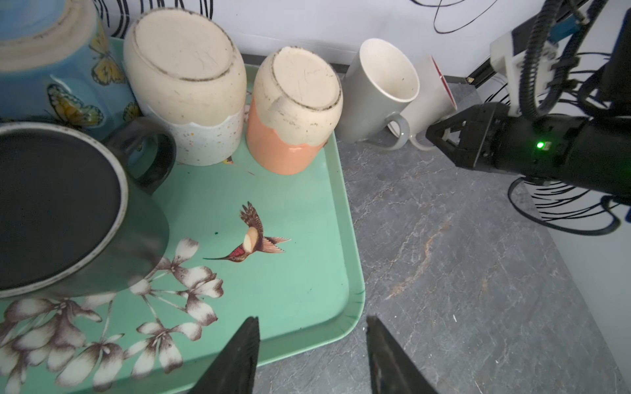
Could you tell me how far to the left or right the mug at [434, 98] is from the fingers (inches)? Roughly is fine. 7 inches to the right or so.
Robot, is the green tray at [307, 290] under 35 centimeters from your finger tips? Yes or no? yes
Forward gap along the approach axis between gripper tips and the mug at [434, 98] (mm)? Looks like 271 millimeters.
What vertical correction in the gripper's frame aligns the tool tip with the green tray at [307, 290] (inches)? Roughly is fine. Shift 4 inches down.
